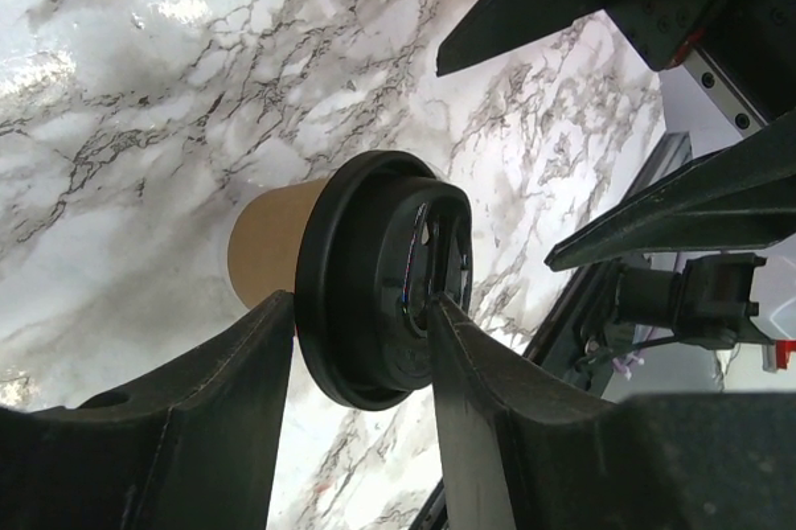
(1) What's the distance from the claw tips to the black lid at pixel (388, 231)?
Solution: Around 0.022 metres
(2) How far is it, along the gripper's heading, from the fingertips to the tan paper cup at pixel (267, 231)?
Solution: Around 0.057 metres
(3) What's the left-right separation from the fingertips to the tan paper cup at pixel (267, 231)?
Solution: Left: 0.040 metres
